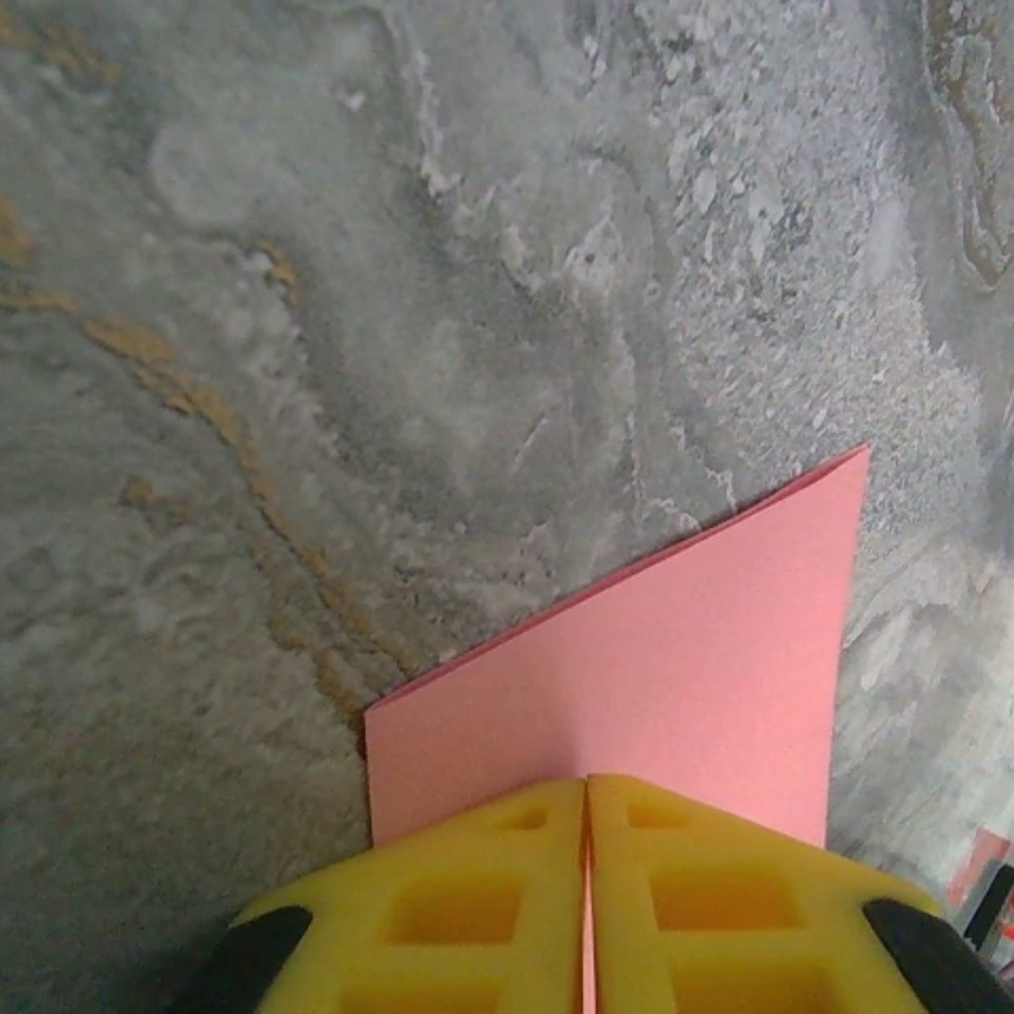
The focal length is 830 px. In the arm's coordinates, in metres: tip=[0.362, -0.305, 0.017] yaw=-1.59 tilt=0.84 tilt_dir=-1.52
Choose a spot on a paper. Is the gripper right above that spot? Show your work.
Paper: at (681, 674)
Where the gripper would land: (559, 807)
Offset right in the picture ~ 0.022 m
Offset up in the picture ~ 0.007 m
Picture right, in the arm's axes = (cos(yaw), sin(yaw)) = (cos(-1.59), sin(-1.59)) = (-0.019, -1.000)
Picture up, in the arm's axes = (-sin(yaw), cos(yaw)) = (1.000, -0.019)
Move = offset right * picture right + offset up * picture up = 0.022 * (-0.019, -1.000) + 0.007 * (1.000, -0.019) = (0.007, -0.022) m
Target = tip + move = (0.362, -0.305) + (0.007, -0.022) = (0.369, -0.327) m
Length of the move = sqrt(0.007**2 + (-0.022)**2) = 0.023 m
Lined up (within 0.02 m)? 0.023 >= 0.02, so no
